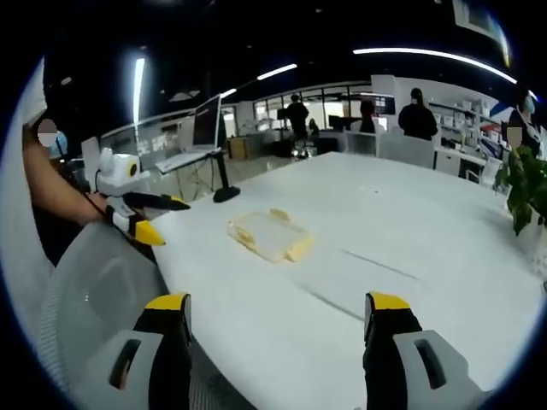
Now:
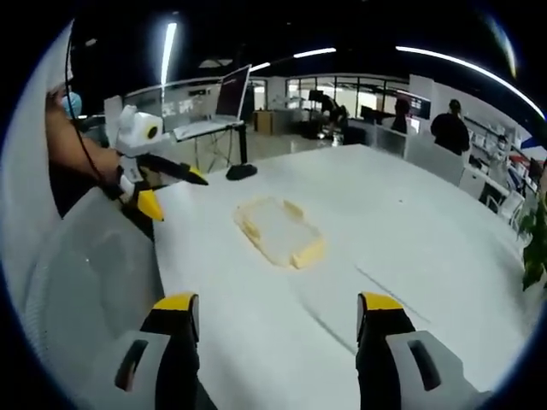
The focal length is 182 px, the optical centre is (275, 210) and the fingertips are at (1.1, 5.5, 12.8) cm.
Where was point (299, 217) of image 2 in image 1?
[286, 221]
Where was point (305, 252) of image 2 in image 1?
[296, 247]
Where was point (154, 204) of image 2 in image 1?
[152, 232]
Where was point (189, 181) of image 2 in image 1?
[174, 209]
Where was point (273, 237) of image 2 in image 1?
[267, 241]
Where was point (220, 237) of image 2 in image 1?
[219, 249]
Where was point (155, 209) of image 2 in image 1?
[155, 236]
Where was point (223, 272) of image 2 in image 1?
[226, 276]
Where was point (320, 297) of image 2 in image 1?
[318, 280]
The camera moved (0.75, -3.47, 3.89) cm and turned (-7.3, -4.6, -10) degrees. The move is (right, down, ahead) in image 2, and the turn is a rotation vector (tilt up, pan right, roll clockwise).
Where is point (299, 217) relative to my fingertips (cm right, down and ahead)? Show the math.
Same point in image 1: (286, 221)
Lens distortion: small
With the camera's turn undone = (286, 221) rotated by (7.3, 4.6, 10) degrees = (301, 201)
Shift in y = 201 - 217 = -16 px
Pixels from centre = 201 - 210 = -9 px
Depth = (focal length × move down - pixels from centre × move ahead) / shift = (182 × (-3.47) - (-9) × 3.89) / (-16) = (-631.54 - (-35.01)) / (-16) = -596.53 / (-16) = 37.3 cm
Right of the camera = (x - centre x) × depth / focal length = (299 - 275) × 37.3 / 182 = 4.9 cm
Down from the camera = (y - centre y) × depth / focal length = (217 - 210) × 37.3 / 182 = 1.4 cm
Offset = (right, down, depth) - fingertips = (4.9, 1.4, 37.3) - (1.1, 5.5, 12.8) = (3.8, -4.1, 24.5) cm
Between the fingers? no
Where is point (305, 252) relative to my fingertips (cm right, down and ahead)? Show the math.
Same point in image 1: (296, 247)
Lens distortion: small
With the camera's turn undone = (296, 247) rotated by (7.3, 4.6, 10) degrees = (306, 228)
Shift in y = 228 - 252 = -24 px
Pixels from centre = 228 - 210 = 18 px
Depth = (focal length × move down - pixels from centre × move ahead) / shift = (182 × (-3.47) - 18 × 3.89) / (-24) = (-631.54 - 70.02) / (-24) = -701.56 / (-24) = 29.2 cm
Right of the camera ≈ 4.9 cm
Down from the camera ≈ 6.9 cm
Offset = (right, down, depth) - fingertips = (4.9, 6.9, 29.2) - (1.1, 5.5, 12.8) = (3.8, 1.4, 16.4) cm
Between the fingers? no
